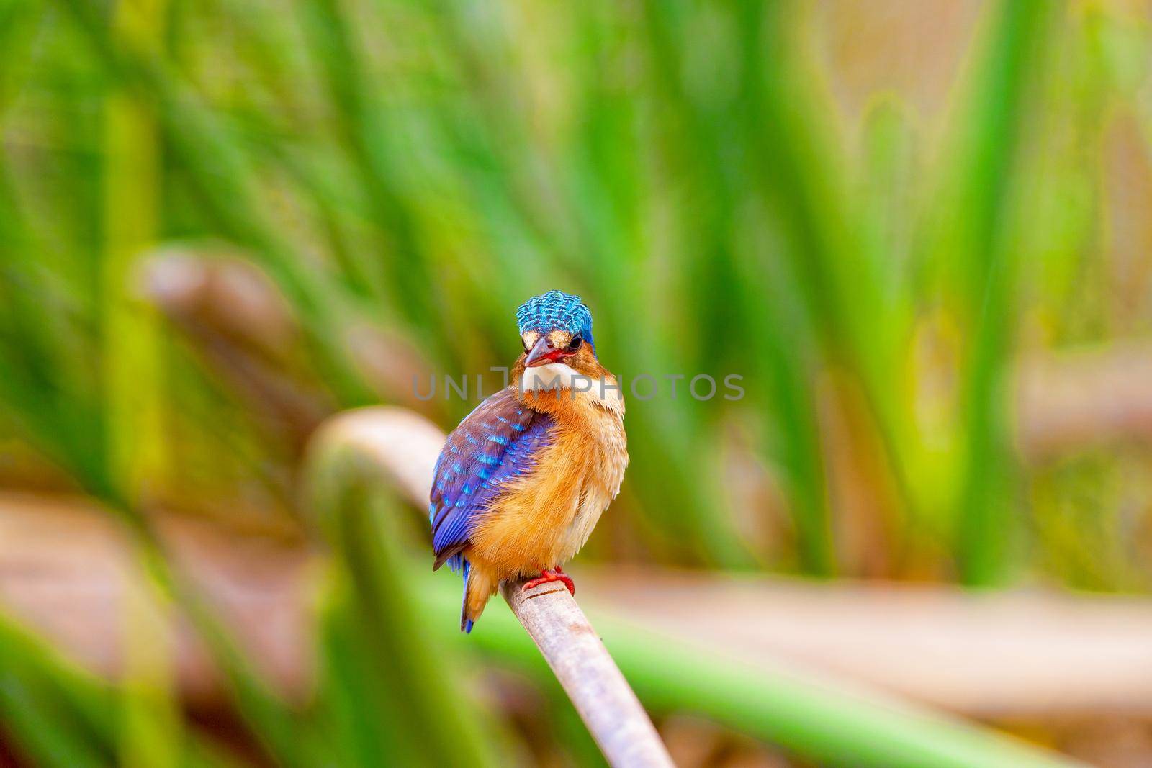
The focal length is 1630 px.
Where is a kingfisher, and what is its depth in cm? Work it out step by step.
Location: (530, 461)
Edges: (468, 631), (587, 309)
Span in pixels = √((587 − 468)² + (631 − 309)²) = 343 px
True span ≈ 10.0 cm
Distance = focal length × true span ÷ span in pixels = 1630 × 10.0 ÷ 343 = 47.5 cm
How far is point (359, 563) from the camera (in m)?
0.696
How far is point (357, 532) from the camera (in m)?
0.673
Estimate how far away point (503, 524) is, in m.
0.481
